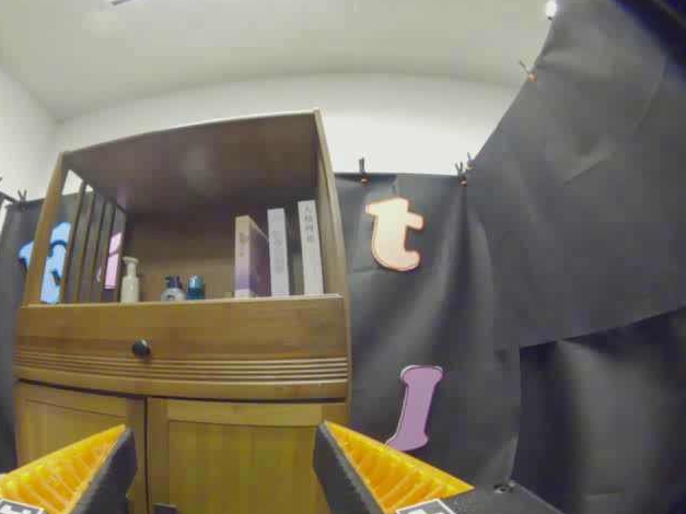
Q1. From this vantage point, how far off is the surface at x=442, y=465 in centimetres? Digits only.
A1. 91.8

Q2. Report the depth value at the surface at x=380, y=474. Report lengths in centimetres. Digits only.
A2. 10.5

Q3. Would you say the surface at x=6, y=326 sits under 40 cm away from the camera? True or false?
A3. false

